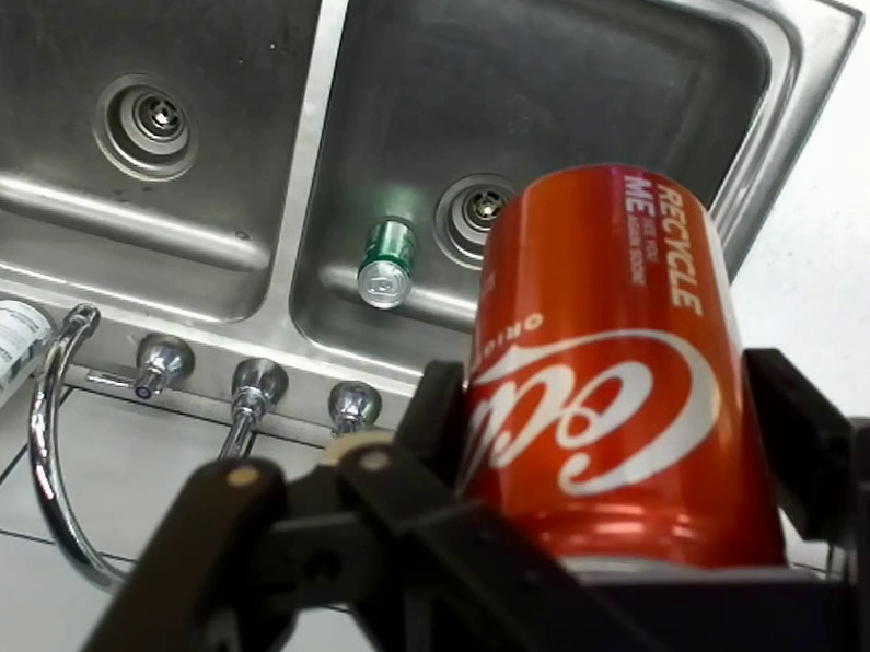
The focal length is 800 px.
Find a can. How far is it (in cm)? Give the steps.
Position in the image: (603, 363)
Edge pixels: (470, 366), (743, 366)
Span in the image = 743 - 470 = 273 px
True span ≈ 5.1 cm
Distance from the camera = focal length × true span / span in the image = 800 × 5.1 / 273 = 14.9 cm
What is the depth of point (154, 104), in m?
0.871
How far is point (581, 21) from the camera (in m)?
0.773
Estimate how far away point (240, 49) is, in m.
0.808
